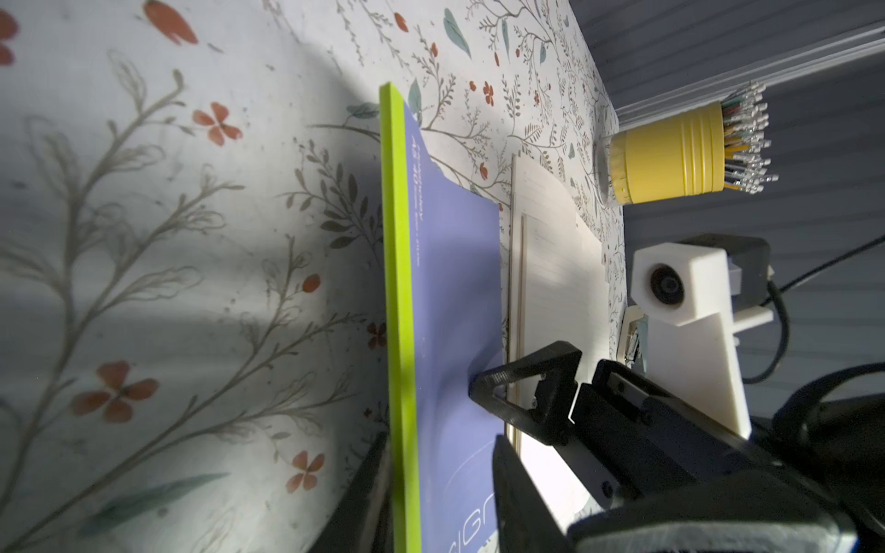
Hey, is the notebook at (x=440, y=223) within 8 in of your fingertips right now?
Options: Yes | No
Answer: Yes
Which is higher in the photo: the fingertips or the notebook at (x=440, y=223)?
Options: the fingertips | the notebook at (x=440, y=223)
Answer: the notebook at (x=440, y=223)
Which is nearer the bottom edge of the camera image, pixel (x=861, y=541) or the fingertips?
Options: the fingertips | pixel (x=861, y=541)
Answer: pixel (x=861, y=541)
